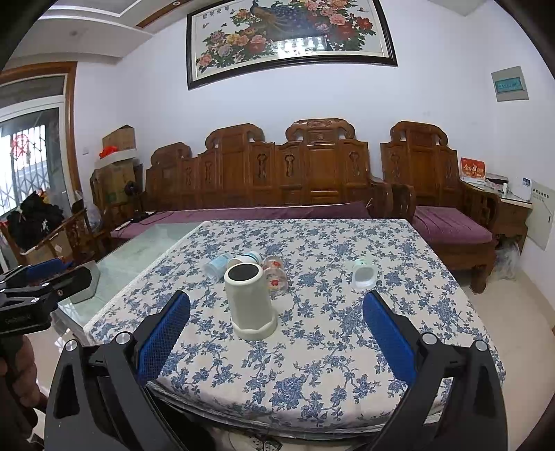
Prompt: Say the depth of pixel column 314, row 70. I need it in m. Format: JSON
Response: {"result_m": 1.29}

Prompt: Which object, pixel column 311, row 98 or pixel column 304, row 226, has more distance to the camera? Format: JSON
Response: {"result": "pixel column 311, row 98"}

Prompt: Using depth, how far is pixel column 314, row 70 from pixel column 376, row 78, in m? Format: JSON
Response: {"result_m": 0.50}

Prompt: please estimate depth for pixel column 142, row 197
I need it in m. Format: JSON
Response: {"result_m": 1.92}

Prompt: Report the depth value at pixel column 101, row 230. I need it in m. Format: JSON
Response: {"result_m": 1.53}

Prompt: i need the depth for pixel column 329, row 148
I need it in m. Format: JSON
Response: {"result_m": 1.47}

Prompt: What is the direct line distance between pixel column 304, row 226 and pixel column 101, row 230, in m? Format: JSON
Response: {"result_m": 1.89}

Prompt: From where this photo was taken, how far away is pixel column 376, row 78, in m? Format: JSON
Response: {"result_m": 1.19}

